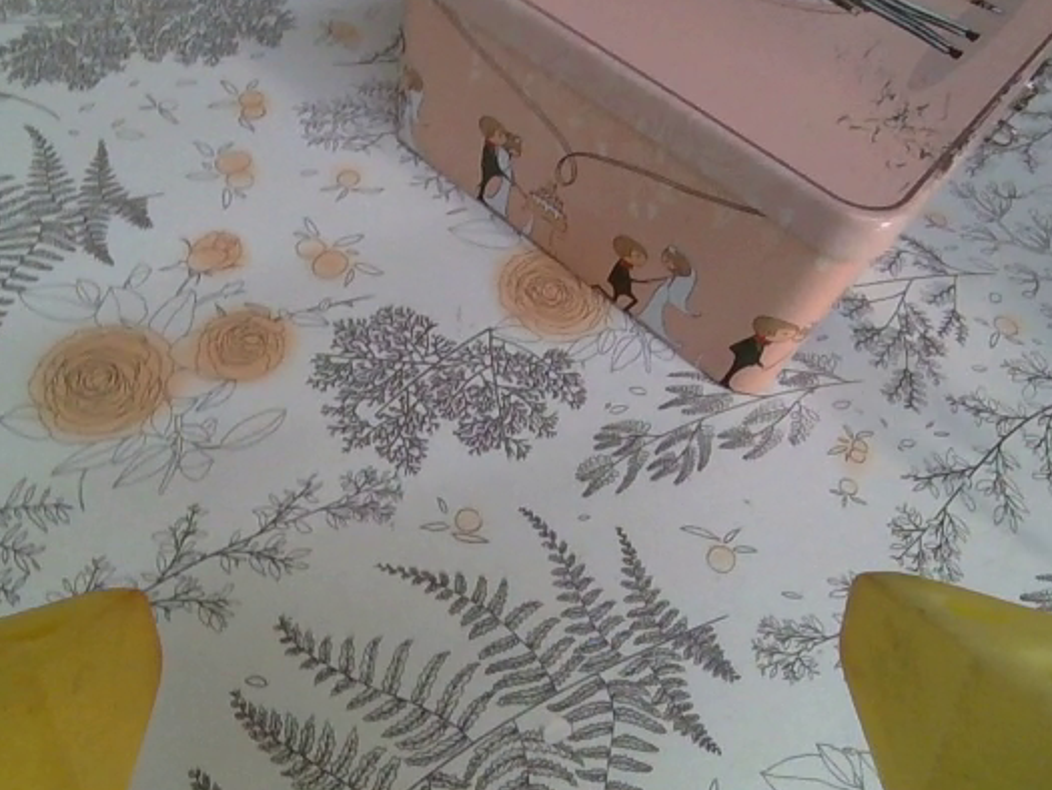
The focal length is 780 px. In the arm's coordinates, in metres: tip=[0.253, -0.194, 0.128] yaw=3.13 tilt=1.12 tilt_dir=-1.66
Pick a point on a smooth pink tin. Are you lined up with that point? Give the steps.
Smooth pink tin: pixel (698, 97)
Going straight down, the gripper lands at: (430, 779)
Offset right in the picture ≈ 0.060 m
Offset up in the picture ≈ 0.147 m
Picture right, in the arm's axes = (cos(yaw), sin(yaw)) = (cos(3.13), sin(3.13)) = (-1.000, 0.012)
Picture up, in the arm's axes = (-sin(yaw), cos(yaw)) = (-0.012, -1.000)
Move = offset right · picture right + offset up · picture up = 0.060 · (-1.000, 0.012) + 0.147 · (-0.012, -1.000) = (-0.062, -0.146) m
New position = tip + move = (0.253, -0.194) + (-0.062, -0.146) = (0.191, -0.340) m
Length of the move = √((-0.062)² + (-0.146)²) = 0.159 m
Lined up (within 0.02 m)? 0.159 ≥ 0.02, so no
